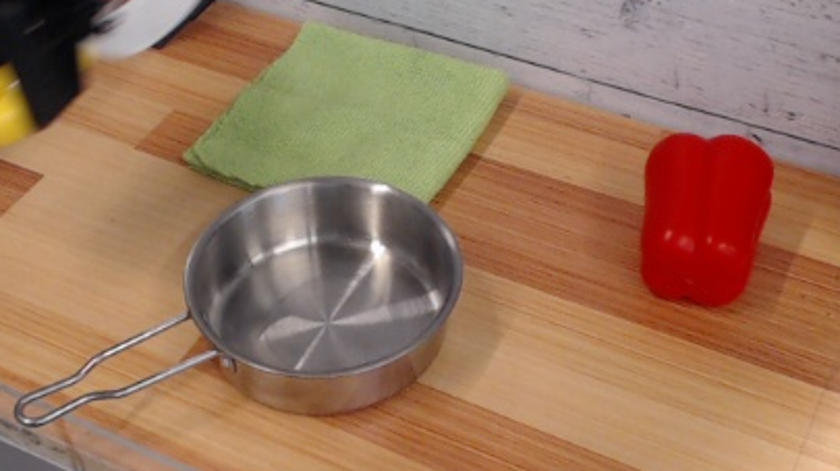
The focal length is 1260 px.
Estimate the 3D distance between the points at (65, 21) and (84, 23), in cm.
0.7
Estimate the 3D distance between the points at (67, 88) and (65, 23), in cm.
3.9
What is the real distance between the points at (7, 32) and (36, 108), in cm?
3.2
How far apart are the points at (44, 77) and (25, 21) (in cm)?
2.3
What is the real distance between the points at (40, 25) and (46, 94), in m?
0.03
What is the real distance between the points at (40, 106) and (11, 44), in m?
0.03
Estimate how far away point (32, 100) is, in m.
0.43
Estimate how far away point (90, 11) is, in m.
0.40
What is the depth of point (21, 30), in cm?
40.7
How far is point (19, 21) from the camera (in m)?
0.40
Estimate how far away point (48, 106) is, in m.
0.43
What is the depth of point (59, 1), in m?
0.41
